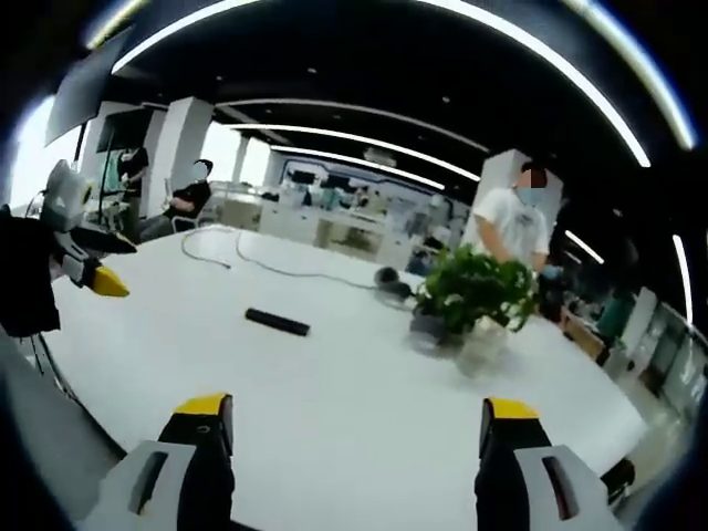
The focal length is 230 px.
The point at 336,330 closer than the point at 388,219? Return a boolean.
true
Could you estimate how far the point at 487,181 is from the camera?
268.3 cm
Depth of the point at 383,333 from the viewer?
57.5 cm
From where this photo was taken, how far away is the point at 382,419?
32.1 cm
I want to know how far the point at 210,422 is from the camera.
7.3 cm
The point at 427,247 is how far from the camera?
274.0 cm
